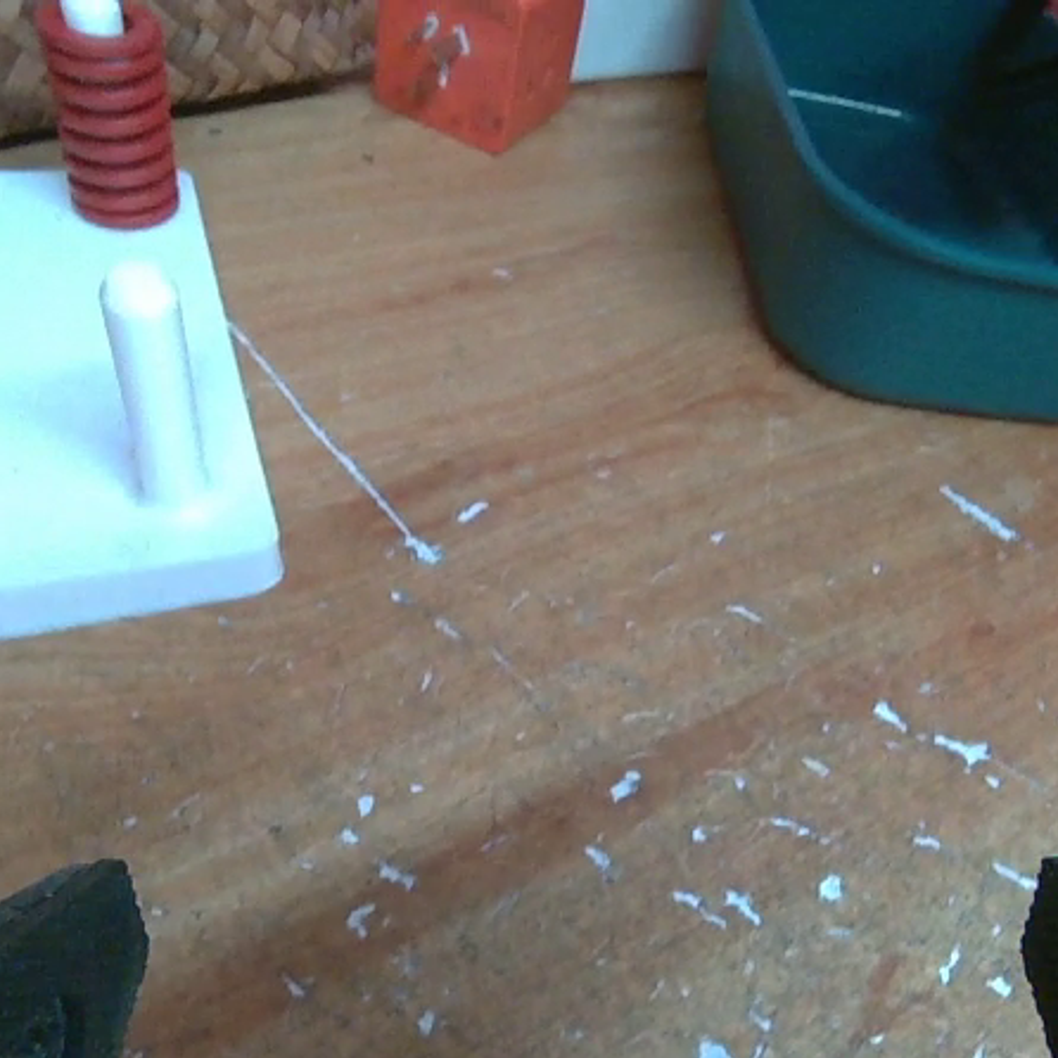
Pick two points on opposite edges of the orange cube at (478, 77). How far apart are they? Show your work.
Physical span ≈ 7.7 cm
Opposite edges: (375, 77), (568, 77)
Span in pixels = 568 - 375 = 193 px
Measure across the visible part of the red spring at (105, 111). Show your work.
Physical span ≈ 2.8 cm
Opposite edges: (59, 121), (166, 99)
Span in pixels = sqrt((166 - 59)^2 + (121 - 99)^2) = 109 px
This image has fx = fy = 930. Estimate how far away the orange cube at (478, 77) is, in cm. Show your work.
Distance = focal length * physical span / span in pixels = 930 * 7.7 / 193 = 37.1 cm
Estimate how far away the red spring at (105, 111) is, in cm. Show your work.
Distance = focal length * physical span / span in pixels = 930 * 2.8 / 109 = 23.9 cm
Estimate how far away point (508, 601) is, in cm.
23.1
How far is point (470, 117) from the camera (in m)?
0.356
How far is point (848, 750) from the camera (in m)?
0.223
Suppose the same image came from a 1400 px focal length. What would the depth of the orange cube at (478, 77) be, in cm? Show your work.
Distance = focal length * physical span / span in pixels = 1400 * 7.7 / 193 = 55.9 cm
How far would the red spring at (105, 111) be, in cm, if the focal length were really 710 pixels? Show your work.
Distance = focal length * physical span / span in pixels = 710 * 2.8 / 109 = 18.2 cm
